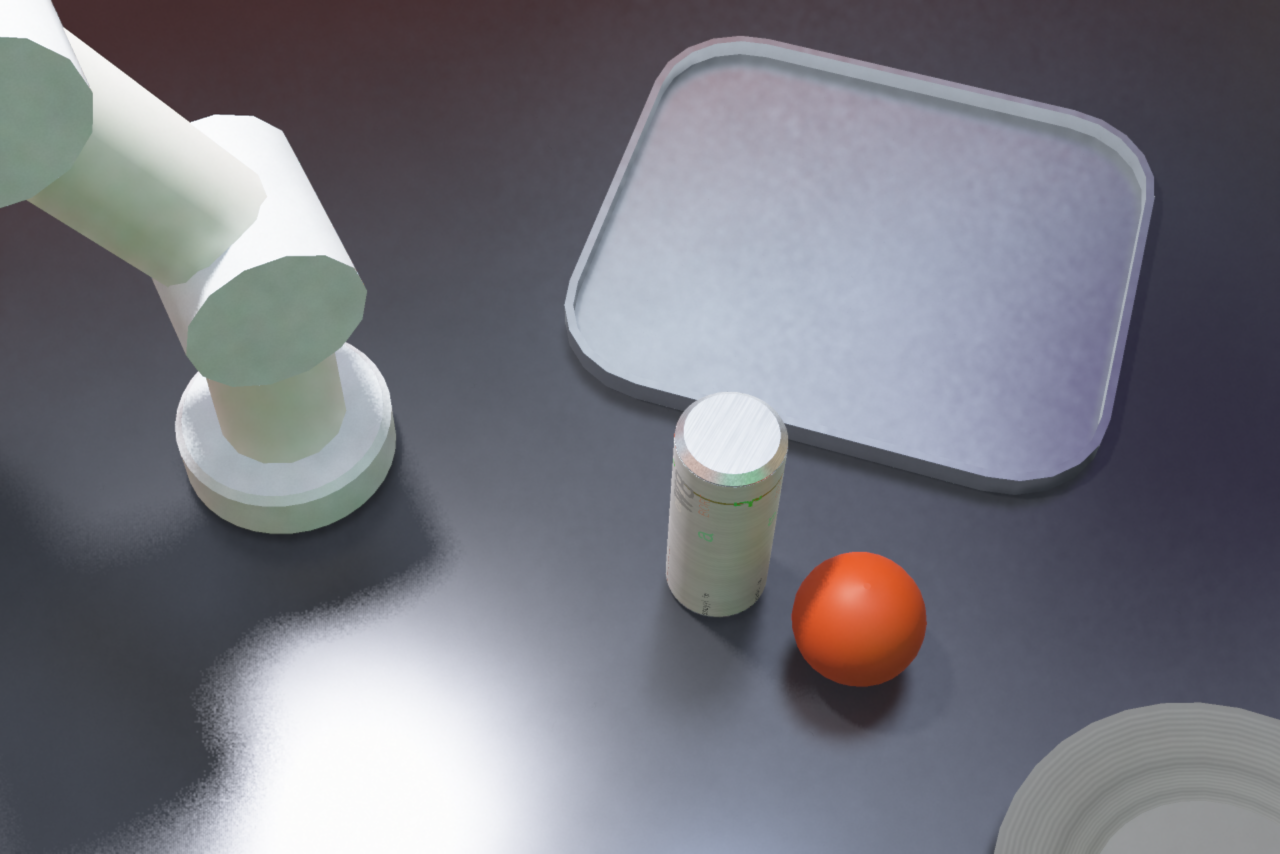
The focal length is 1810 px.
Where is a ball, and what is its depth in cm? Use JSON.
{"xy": [859, 619], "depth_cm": 86.9}
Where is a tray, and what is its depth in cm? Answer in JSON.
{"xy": [870, 262], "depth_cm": 107.1}
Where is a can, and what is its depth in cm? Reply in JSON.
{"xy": [724, 502], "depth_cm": 84.2}
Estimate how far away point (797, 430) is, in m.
0.993
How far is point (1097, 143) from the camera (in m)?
1.129
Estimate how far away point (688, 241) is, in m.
1.077
